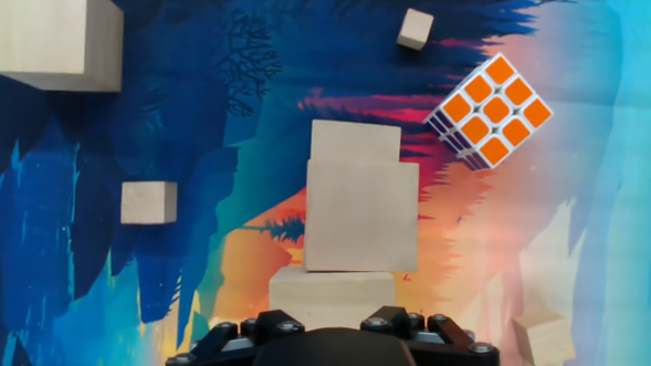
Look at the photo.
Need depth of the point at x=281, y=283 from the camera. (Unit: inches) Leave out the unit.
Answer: 9.0
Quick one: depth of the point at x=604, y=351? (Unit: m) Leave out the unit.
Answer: 0.381
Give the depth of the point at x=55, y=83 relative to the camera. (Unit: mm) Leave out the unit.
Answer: 359
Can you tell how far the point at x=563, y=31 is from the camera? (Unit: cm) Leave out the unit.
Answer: 38.7
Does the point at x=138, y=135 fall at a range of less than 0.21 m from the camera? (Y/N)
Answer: N
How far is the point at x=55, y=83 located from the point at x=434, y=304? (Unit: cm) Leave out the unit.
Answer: 32.0
